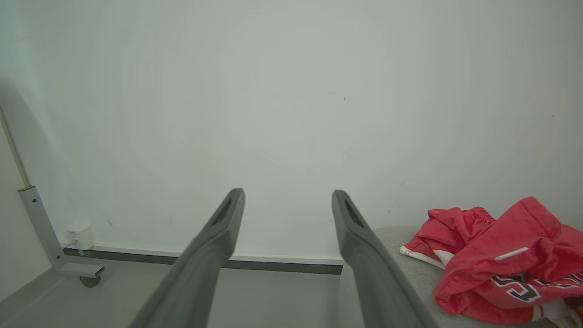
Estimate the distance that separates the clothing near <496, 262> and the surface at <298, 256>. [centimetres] 62.9
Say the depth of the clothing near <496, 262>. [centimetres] 22.5
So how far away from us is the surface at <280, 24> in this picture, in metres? 0.555
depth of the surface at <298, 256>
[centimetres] 79.6
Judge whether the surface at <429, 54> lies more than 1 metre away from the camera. no
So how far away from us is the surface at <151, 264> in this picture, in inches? 34.7
